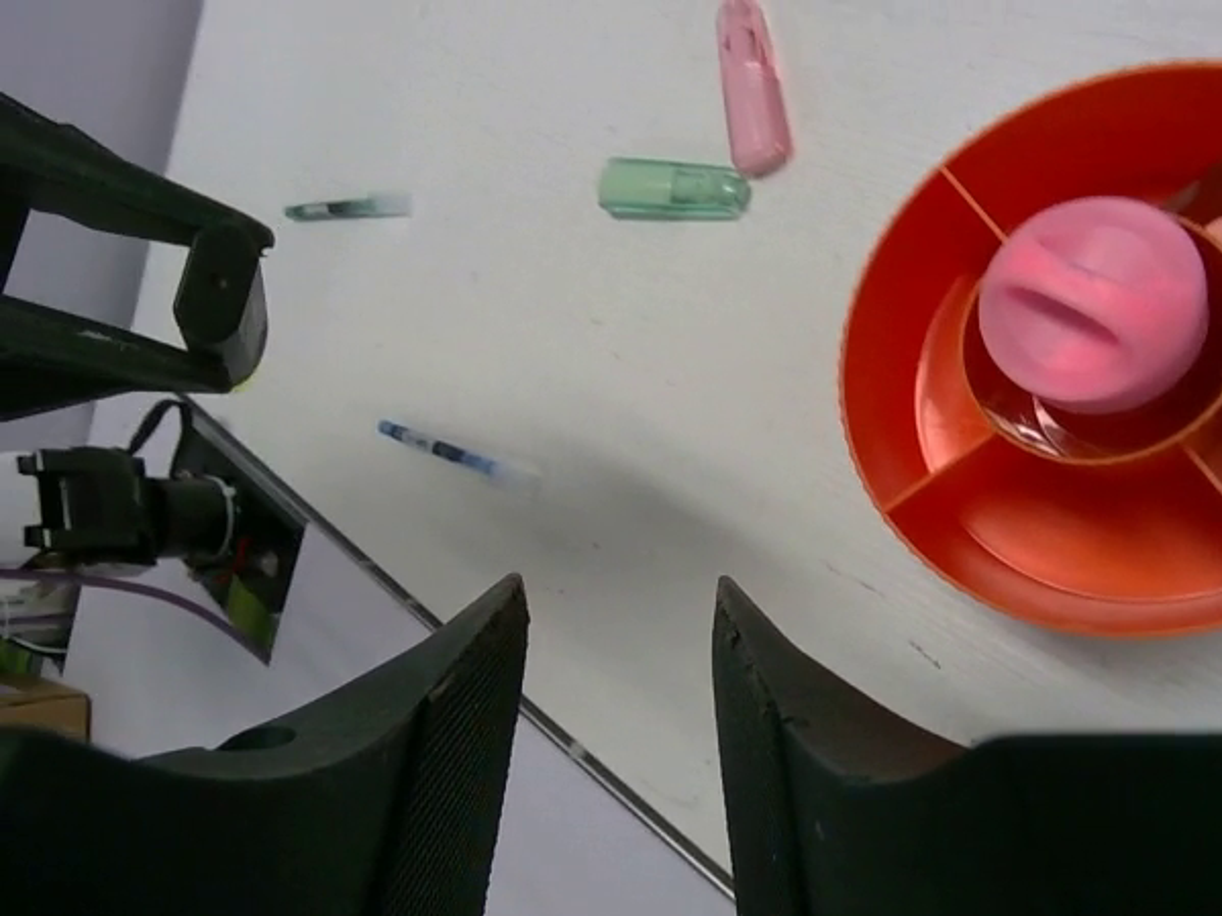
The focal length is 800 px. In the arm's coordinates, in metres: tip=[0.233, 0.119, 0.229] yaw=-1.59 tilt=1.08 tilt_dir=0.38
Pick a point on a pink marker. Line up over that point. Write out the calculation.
Pink marker: pixel (749, 82)
Going straight down, the gripper lands at: (950, 569)
Gap right in the image ~ -0.082 m
Gap up in the image ~ 0.223 m
Image right, in the arm's axes = (cos(yaw), sin(yaw)) = (cos(-1.59), sin(-1.59)) = (-0.019, -1.000)
Image up, in the arm's axes = (-sin(yaw), cos(yaw)) = (1.000, -0.019)
Move = gap right * image right + gap up * image up = -0.082 * (-0.019, -1.000) + 0.223 * (1.000, -0.019) = (0.225, 0.078) m
New position = tip + move = (0.233, 0.119) + (0.225, 0.078) = (0.458, 0.197) m
Length of the move = sqrt(0.225**2 + 0.078**2) = 0.238 m
Lined up before the move (within 0.02 m)? 0.238 >= 0.02, so no
